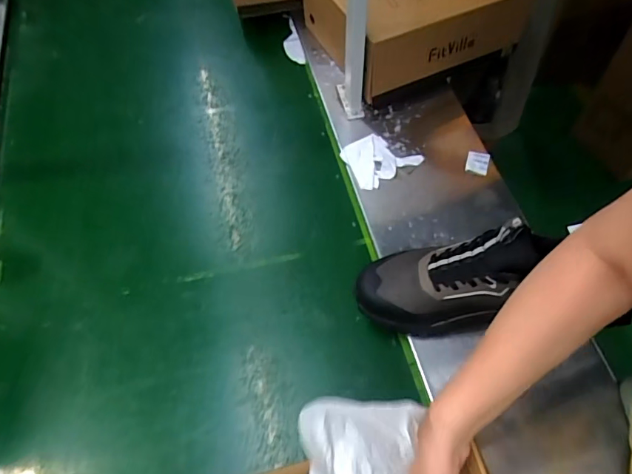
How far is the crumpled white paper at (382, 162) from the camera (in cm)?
75.6
